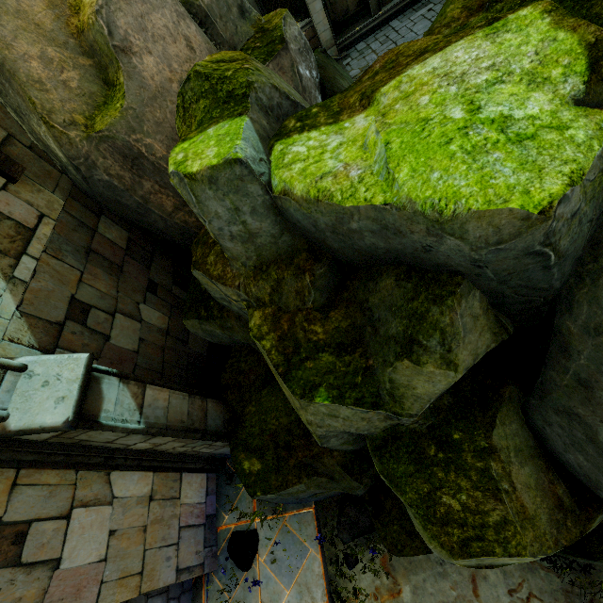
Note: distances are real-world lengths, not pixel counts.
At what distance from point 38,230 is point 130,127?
2.46m

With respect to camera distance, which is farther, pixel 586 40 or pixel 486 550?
pixel 486 550

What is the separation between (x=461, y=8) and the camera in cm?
397

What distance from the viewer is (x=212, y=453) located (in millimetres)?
5516

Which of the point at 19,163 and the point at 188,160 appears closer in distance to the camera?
the point at 188,160

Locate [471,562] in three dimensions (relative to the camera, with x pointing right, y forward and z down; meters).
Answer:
(1.48, 2.63, 2.27)

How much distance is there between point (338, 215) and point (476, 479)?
2.52 meters

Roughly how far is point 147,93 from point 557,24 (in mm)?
4296

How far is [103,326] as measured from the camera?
5.11 metres

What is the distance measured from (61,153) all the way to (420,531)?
6109 millimetres

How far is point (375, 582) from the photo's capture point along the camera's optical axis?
171 inches

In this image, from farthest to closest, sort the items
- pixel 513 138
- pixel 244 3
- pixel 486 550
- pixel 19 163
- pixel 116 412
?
pixel 244 3
pixel 19 163
pixel 116 412
pixel 486 550
pixel 513 138

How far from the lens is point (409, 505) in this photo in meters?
2.85

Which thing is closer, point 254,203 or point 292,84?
point 254,203

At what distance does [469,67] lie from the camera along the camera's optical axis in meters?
2.19

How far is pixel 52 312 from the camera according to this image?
176 inches

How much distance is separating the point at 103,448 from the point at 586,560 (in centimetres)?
551

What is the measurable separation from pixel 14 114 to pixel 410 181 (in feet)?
18.5

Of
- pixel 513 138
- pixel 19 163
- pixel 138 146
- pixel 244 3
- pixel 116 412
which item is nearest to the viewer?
pixel 513 138

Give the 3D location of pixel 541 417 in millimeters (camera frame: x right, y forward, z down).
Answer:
(2164, 2721, 1050)

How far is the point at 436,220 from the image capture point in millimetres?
1869

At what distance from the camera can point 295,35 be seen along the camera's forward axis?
18.0 feet

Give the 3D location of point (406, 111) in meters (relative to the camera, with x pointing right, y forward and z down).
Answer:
(0.78, 2.23, -1.40)
